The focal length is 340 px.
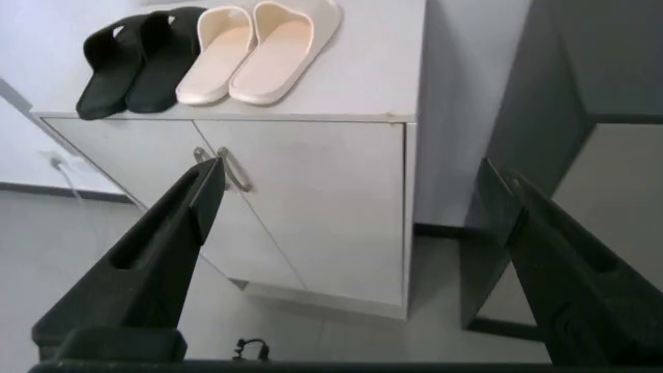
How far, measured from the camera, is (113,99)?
0.479m

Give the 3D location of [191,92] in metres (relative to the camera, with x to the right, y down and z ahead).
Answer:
(-0.179, -0.118, 0.439)

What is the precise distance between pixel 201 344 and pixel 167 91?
875 mm

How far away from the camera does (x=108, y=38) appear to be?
0.526 metres

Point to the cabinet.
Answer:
[321, 197]

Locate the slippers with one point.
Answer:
(207, 47)

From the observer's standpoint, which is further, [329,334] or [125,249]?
[329,334]

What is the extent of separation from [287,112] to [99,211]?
1.225 meters

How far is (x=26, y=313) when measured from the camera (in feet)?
3.912

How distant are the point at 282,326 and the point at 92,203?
90.6 centimetres

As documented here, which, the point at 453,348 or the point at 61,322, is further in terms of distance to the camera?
the point at 453,348

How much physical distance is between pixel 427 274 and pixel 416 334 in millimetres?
181

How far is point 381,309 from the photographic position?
1.033 metres

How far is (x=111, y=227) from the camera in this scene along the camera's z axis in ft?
4.163

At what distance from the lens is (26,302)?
1.208 meters

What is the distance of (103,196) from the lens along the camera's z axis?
132.7 cm

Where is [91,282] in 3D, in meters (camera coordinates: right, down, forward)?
(-0.050, 0.021, 0.071)

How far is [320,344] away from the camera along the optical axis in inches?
39.90

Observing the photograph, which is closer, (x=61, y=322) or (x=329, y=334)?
(x=61, y=322)
